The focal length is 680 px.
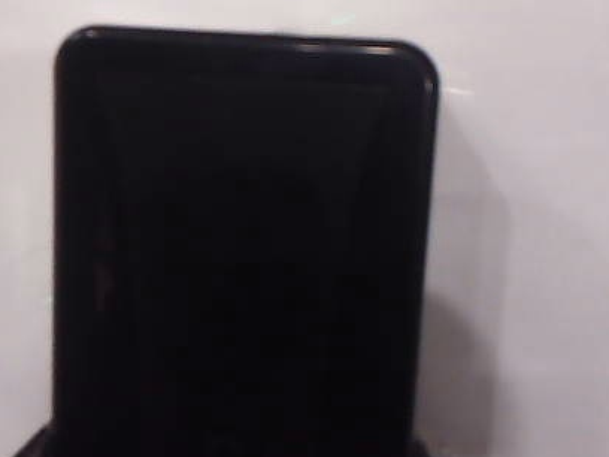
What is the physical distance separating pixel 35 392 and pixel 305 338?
0.093 meters

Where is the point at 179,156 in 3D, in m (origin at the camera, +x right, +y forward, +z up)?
(-0.016, 0.087, 0.009)

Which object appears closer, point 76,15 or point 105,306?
point 105,306

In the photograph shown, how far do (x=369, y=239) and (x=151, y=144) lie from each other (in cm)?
3.1

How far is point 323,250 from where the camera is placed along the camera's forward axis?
3.47 inches

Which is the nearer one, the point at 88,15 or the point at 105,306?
the point at 105,306

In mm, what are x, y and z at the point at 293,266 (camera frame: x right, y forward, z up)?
(-1, 89, -5)

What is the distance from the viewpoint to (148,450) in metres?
0.092

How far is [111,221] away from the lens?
87mm

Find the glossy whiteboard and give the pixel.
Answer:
(582, 206)

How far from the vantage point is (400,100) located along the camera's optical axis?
3.39 inches

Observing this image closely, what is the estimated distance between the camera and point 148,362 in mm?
90

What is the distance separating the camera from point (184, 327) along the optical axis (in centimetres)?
9.0

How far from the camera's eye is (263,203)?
88mm

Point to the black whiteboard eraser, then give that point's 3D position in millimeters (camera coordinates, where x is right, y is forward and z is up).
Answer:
(242, 283), at (-8, 89, -7)

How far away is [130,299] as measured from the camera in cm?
8.9
